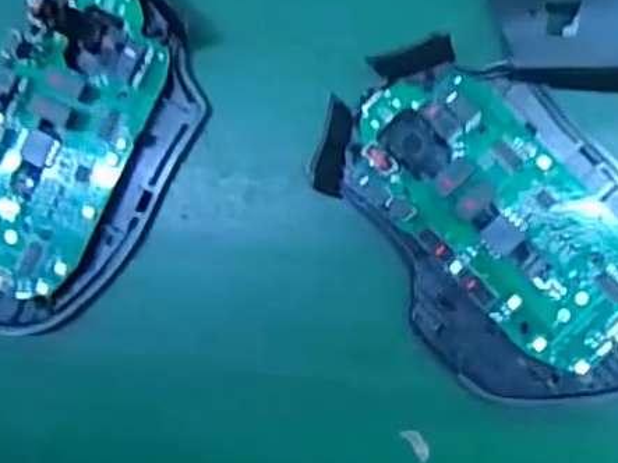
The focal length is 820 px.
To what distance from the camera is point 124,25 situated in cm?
25.4

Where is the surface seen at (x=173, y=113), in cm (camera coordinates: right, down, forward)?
(-4.0, -3.6, 25.7)

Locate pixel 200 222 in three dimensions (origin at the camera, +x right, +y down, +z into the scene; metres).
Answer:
(-0.032, -0.003, 0.260)

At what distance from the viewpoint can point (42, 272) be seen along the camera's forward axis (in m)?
0.26

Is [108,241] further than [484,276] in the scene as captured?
Yes

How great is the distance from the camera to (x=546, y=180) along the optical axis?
23.0cm

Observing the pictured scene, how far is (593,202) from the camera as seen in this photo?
0.750 feet

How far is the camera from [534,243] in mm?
230

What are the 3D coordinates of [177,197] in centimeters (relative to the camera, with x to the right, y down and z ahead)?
(-3.9, -1.1, 26.0)

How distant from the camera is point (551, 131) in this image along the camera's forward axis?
0.23 metres

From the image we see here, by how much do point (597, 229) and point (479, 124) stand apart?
4.5 cm

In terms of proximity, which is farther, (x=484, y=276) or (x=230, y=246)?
(x=230, y=246)

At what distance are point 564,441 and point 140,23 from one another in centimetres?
18.1

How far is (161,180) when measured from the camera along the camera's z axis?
25.9 centimetres

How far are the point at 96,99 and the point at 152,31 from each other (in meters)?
0.03

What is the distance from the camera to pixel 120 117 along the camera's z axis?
256 millimetres

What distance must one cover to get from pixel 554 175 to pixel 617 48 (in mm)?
40

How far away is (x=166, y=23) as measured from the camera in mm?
259

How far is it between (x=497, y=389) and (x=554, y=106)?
0.08m
